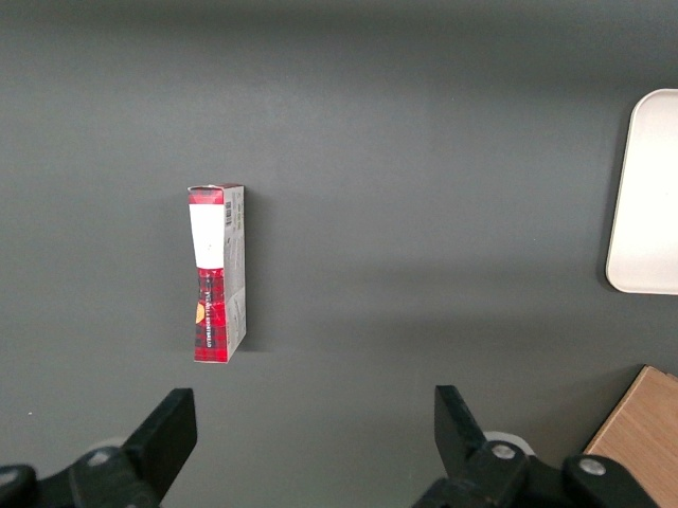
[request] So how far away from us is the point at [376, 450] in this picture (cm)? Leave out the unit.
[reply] 59.1
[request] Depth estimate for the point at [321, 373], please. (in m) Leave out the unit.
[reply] 0.567
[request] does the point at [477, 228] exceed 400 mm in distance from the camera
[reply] yes
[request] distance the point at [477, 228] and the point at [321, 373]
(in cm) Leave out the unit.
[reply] 28.6
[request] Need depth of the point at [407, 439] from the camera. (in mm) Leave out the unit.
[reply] 589
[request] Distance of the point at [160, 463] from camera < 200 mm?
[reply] yes
